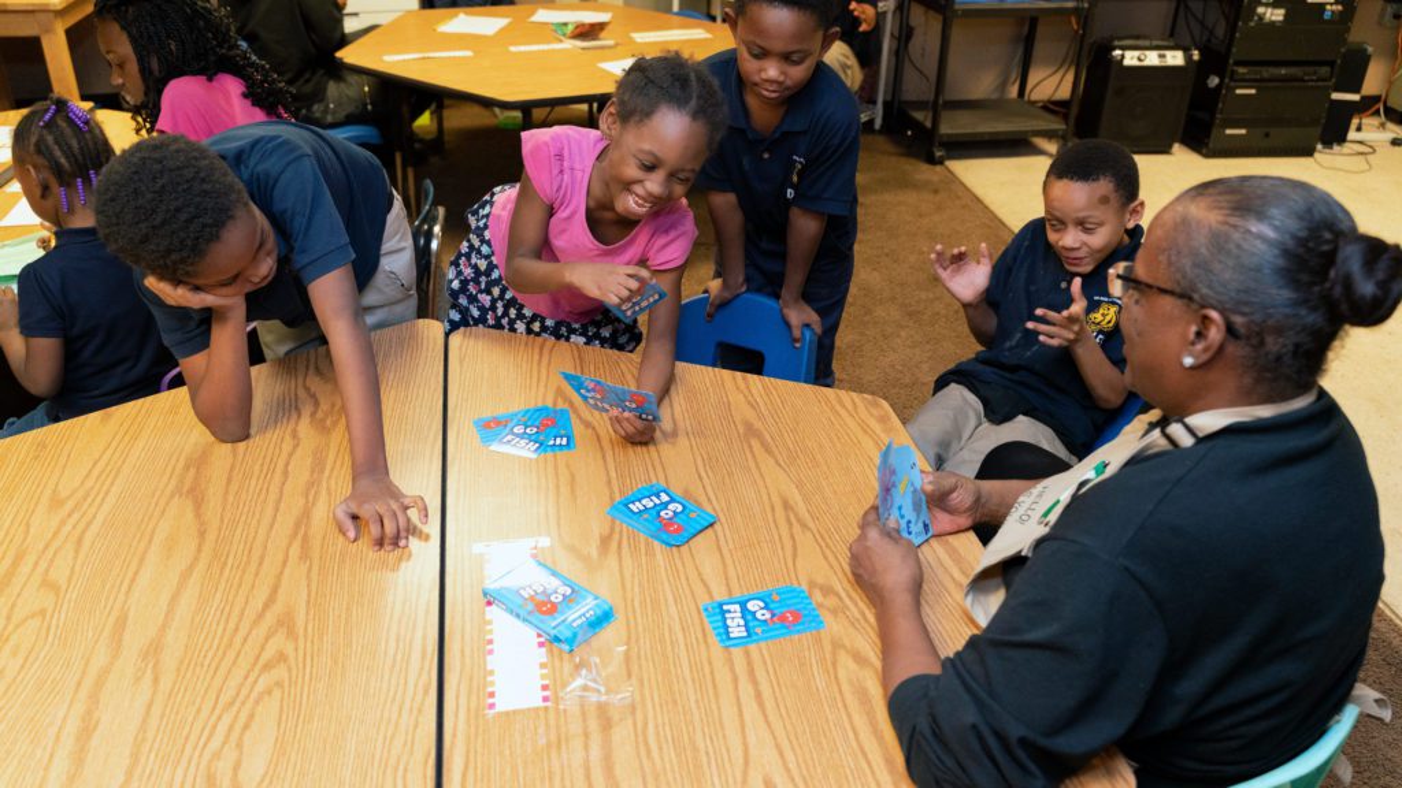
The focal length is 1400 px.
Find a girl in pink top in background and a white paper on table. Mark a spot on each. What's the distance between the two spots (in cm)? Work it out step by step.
Girl in pink top in background: pixel (596, 226), depth ≈ 174.8 cm
White paper on table: pixel (512, 636), depth ≈ 122.5 cm
Gap in the image plane ≈ 42.4 cm
Depth gap = 174.8 - 122.5 = 52.3 cm
Total distance = √(gap in the image plane² + depth gap²) = √(42.4² + 52.3²) = 67.3 cm
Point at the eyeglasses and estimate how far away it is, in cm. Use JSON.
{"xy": [1130, 282], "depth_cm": 113.9}
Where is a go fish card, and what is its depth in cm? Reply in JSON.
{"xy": [549, 603], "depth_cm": 125.0}
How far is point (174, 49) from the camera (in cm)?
221.0
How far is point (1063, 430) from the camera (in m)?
1.796
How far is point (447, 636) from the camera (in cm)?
122.5
